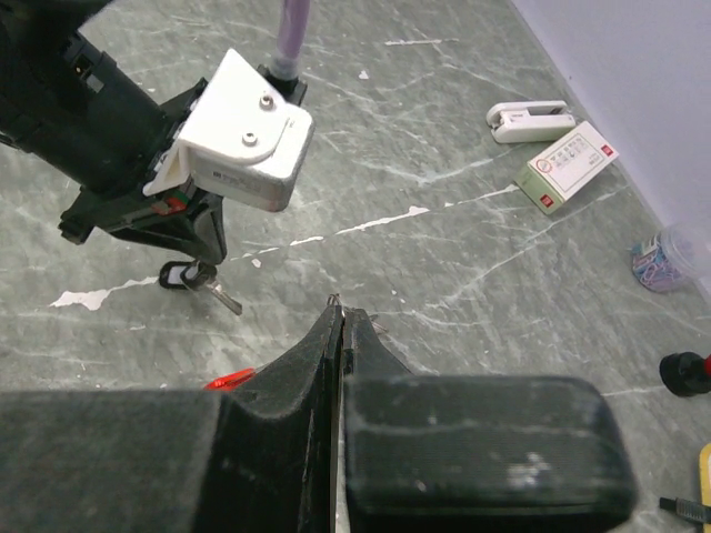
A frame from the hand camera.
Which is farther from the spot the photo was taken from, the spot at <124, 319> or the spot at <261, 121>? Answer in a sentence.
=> Between the spot at <261, 121> and the spot at <124, 319>, the one that lies farther from the camera is the spot at <124, 319>.
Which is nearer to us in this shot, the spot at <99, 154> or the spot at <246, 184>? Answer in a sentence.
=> Between the spot at <246, 184> and the spot at <99, 154>, the nearer to the camera turns out to be the spot at <246, 184>.
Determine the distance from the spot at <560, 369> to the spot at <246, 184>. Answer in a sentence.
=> In the real scene, the spot at <560, 369> and the spot at <246, 184> are separated by 34.5 centimetres, point to point.
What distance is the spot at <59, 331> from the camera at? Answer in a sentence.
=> From the lens, the spot at <59, 331> is about 31.2 centimetres away.
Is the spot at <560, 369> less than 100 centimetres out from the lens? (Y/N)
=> Y.
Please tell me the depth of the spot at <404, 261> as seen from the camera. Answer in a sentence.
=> The spot at <404, 261> lies at roughly 40.6 centimetres from the camera.
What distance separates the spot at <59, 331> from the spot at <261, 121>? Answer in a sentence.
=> The spot at <59, 331> and the spot at <261, 121> are 25.3 centimetres apart.
